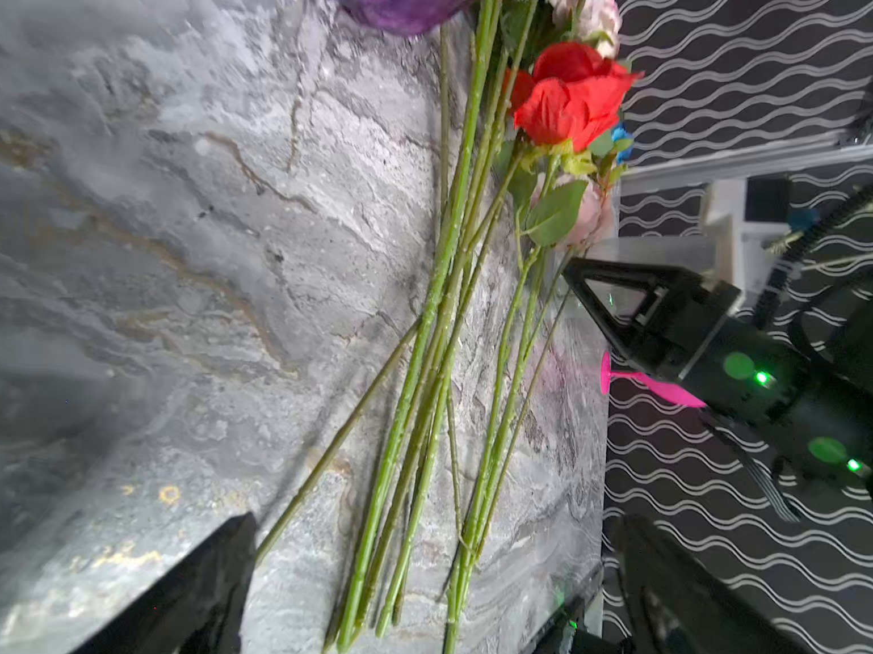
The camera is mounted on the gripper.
Compute the real length of the red rose. Tell me briefly.
Somewhere around 2.9 inches.
For the log: distance between the red rose located at column 566, row 102 and the thin stem located at column 399, row 348? Tell me briefly.
They're about 6.6 inches apart.
please estimate depth for the thin stem located at column 399, row 348
Tell me briefly.
Maybe 7.4 inches.
